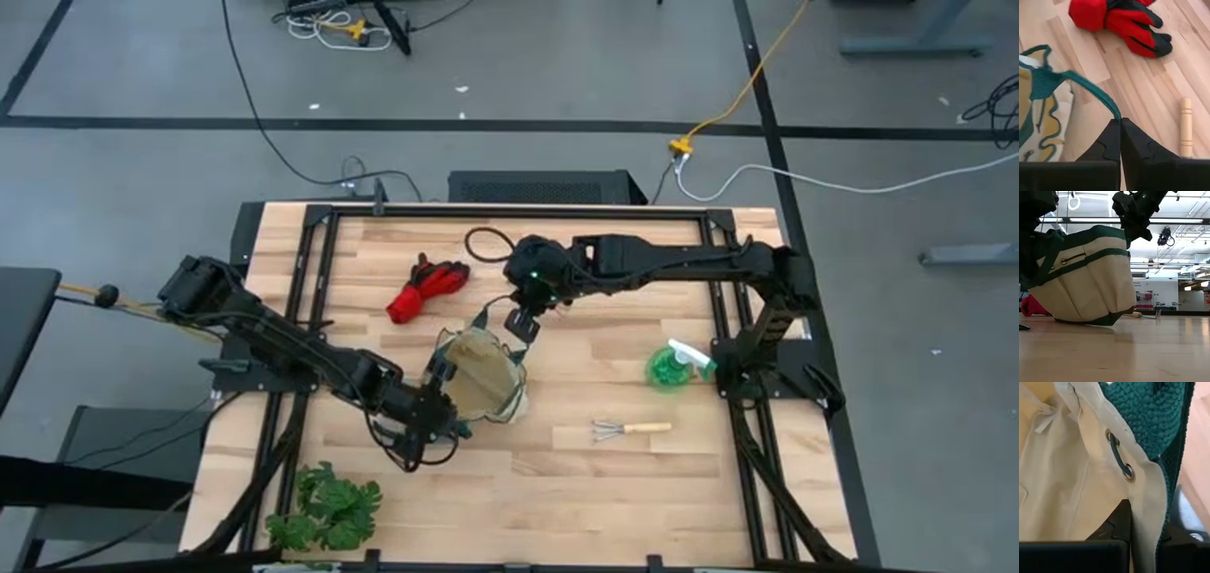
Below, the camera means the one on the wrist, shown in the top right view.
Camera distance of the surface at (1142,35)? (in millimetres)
286 mm
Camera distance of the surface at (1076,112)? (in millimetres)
301 mm
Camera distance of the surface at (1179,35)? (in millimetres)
340 mm
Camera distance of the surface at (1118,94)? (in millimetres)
309 mm
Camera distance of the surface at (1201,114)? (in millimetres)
298 mm
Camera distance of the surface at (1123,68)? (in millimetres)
322 mm
